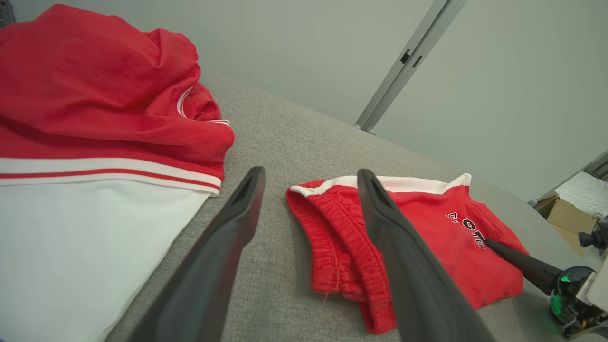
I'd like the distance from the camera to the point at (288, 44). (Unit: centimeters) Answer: Close to 53 cm.
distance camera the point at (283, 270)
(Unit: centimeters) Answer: Around 16 cm.
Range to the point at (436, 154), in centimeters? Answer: It's 78 cm away.
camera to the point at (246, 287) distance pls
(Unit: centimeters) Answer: 14 cm, roughly.
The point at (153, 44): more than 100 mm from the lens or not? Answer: yes
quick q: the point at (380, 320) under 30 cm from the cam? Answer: yes
